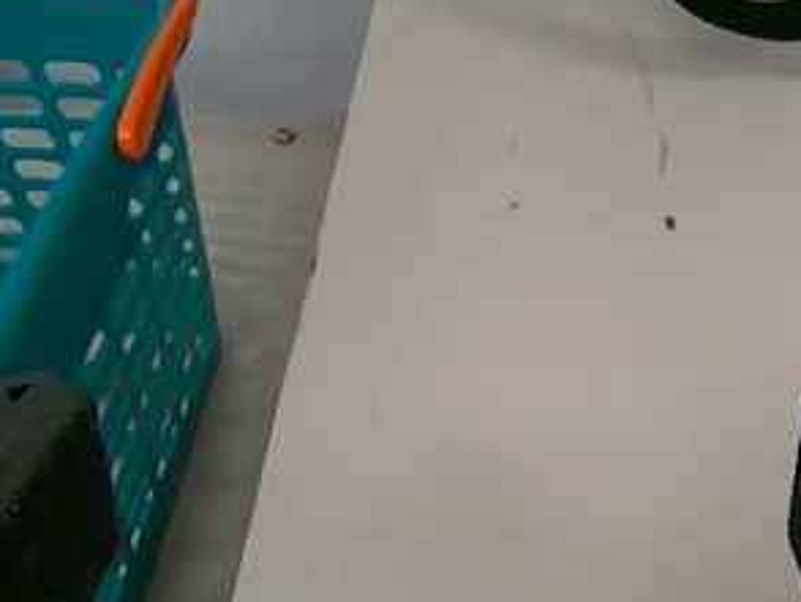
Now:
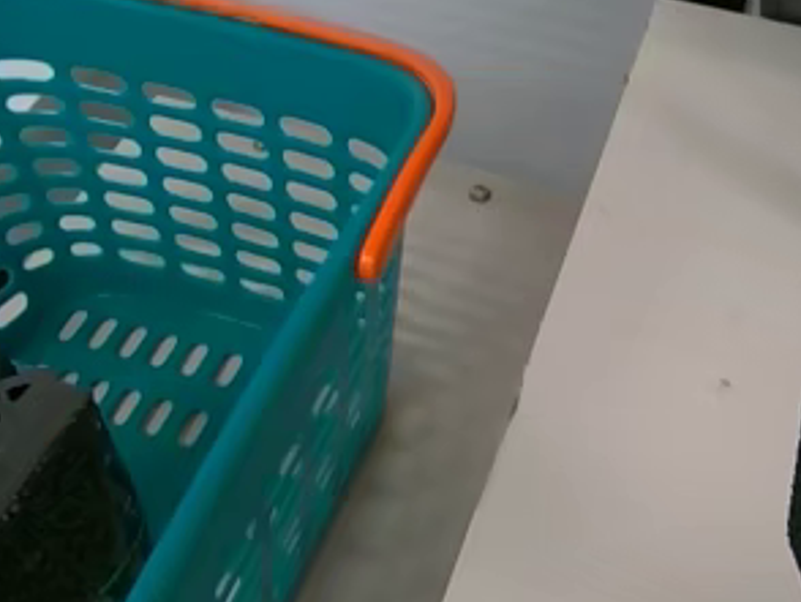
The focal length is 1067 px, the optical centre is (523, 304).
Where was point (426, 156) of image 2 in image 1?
[173, 34]
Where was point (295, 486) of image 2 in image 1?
[115, 390]
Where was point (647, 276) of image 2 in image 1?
[425, 131]
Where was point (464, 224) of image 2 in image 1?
[273, 166]
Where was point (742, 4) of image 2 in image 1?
out of view
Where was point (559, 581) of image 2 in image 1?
[381, 405]
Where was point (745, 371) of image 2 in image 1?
[531, 192]
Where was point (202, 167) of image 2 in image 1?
out of view
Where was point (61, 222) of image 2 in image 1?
out of view
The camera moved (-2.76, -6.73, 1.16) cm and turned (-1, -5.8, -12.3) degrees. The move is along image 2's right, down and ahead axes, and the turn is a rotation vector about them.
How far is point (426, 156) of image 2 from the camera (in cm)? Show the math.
Same point in image 1: (173, 34)
Lens distortion: small
Corrected for the turn = (173, 34) rotated by (1, 5.8, 12.3) degrees = (352, -35)
Parallax in y = -35 − 156 = -191 px
Pixels from centre = -35 − 304 = -339 px
Depth = (focal length × move down − pixels from centre × move ahead) ÷ parallax = (1067 × (-6.73) − (-339) × 1.16) ÷ (-191) = (-7180.91 − (-393.24)) ÷ (-191) = -6787.67 ÷ (-191) = 35.5 cm
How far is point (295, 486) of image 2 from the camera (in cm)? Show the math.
Same point in image 1: (115, 390)
Lens distortion: small
Corrected for the turn = (115, 390) rotated by (1, 5.8, 12.3) degrees = (227, 294)
Parallax in y = 294 − 486 = -192 px
Pixels from centre = 294 − 304 = -10 px
Depth = (focal length × move down − pixels from centre × move ahead) ÷ parallax = (1067 × (-6.73) − (-10) × 1.16) ÷ (-192) = (-7180.91 − (-11.6)) ÷ (-192) = -7169.31 ÷ (-192) = 37.3 cm
